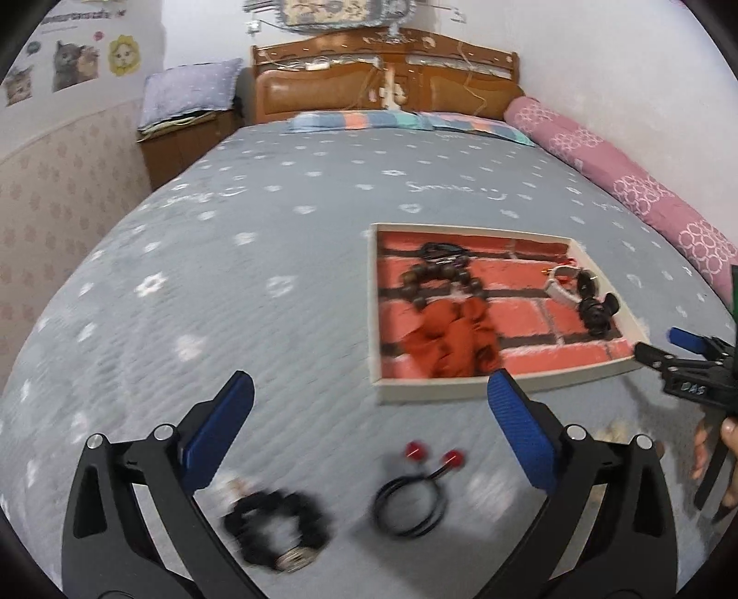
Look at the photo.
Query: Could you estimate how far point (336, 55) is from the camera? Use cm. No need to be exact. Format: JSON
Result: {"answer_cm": 132}
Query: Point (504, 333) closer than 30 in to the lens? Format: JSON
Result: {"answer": true}
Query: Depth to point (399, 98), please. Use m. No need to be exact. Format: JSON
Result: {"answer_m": 1.44}
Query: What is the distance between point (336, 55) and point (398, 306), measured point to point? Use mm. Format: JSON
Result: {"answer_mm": 1829}
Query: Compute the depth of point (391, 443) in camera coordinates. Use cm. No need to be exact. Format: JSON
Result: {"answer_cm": 19}
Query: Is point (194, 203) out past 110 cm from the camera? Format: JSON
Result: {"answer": false}
